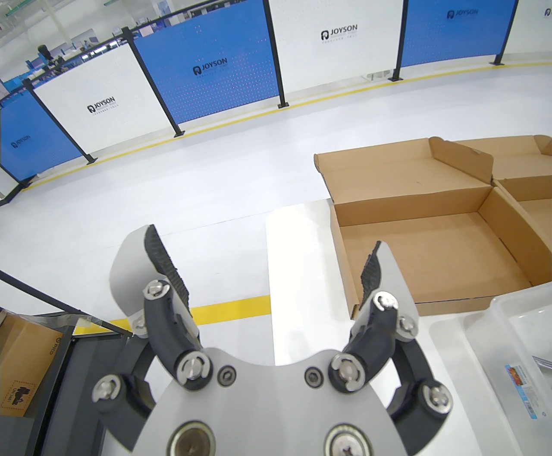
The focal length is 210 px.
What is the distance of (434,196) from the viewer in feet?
1.36

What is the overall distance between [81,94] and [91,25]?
120.8 cm

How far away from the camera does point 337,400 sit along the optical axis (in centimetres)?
5.2

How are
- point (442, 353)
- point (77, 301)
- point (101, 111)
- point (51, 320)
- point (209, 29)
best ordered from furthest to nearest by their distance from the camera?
point (101, 111), point (209, 29), point (77, 301), point (51, 320), point (442, 353)

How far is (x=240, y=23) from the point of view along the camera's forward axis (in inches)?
82.17

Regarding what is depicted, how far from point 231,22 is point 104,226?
245.1 cm

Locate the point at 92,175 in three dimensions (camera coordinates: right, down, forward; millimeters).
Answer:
(-2273, -743, 2560)

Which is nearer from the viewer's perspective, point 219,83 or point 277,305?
point 277,305

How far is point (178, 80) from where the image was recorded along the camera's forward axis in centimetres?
246.7

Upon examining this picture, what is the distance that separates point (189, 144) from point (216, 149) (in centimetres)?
49.0

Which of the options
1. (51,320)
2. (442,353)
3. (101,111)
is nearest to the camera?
(442,353)

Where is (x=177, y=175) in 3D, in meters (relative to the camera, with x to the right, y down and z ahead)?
(-0.952, -0.606, 2.125)

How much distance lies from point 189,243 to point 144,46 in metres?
2.45

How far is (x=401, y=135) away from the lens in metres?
1.72

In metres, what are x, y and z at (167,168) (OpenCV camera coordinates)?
(-1.132, -0.730, 2.281)

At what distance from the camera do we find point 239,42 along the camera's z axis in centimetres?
221.0

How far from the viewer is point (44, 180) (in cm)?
286.8

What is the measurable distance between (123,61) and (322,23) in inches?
89.09

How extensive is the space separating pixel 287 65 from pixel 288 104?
0.42 meters

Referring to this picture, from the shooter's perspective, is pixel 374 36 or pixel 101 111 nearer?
pixel 374 36

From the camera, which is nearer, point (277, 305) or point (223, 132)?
point (277, 305)

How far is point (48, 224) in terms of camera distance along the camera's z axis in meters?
2.00

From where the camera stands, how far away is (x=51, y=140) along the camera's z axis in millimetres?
2544
